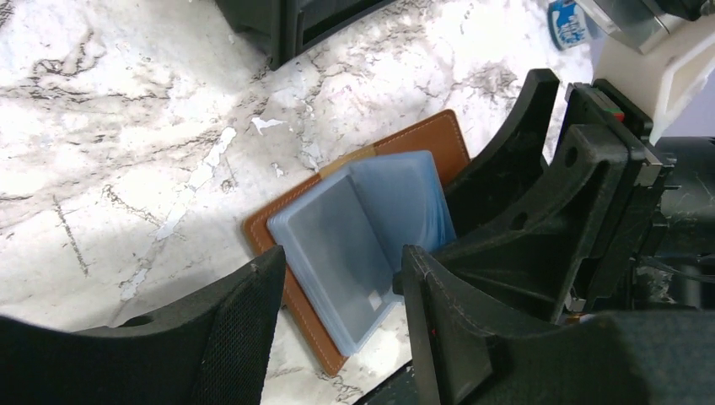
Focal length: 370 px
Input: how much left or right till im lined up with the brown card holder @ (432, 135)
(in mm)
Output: 53 to the right
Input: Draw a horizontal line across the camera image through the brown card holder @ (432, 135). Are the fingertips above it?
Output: no
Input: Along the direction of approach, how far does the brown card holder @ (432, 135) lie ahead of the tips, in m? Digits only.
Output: 0.100
